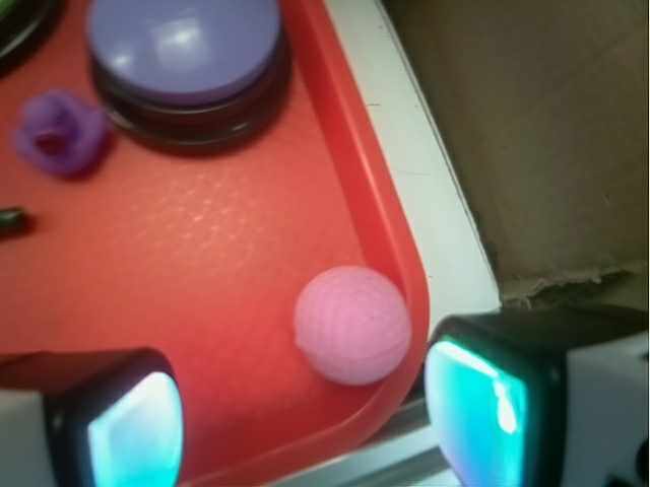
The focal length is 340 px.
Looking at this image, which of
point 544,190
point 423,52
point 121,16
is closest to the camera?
point 121,16

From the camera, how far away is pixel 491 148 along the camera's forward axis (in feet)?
0.495

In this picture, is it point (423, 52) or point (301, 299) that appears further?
point (423, 52)

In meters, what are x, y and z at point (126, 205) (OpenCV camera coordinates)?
(-0.073, -0.017, 0.131)

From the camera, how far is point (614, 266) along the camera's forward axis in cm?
11.4

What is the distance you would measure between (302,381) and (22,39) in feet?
0.627

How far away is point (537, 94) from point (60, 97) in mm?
180

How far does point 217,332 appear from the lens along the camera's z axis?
0.424ft

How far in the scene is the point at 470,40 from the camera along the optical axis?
142mm

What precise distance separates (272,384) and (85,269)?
0.085m

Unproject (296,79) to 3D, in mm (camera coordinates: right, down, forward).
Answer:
(-6, -77, 151)

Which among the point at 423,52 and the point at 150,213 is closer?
the point at 150,213

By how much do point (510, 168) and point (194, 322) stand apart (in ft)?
0.490

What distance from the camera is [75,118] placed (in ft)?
0.377

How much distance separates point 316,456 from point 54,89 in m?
0.181

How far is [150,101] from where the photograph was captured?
113 millimetres

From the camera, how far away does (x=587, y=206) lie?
0.118 m

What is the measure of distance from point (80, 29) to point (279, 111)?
99mm

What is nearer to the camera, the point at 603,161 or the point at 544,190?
the point at 603,161

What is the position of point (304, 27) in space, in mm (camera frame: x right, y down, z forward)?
(-2, -96, 141)

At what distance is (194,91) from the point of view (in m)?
0.110

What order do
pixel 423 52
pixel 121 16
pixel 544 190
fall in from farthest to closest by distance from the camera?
pixel 423 52 > pixel 544 190 > pixel 121 16

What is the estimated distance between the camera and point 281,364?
0.131 metres
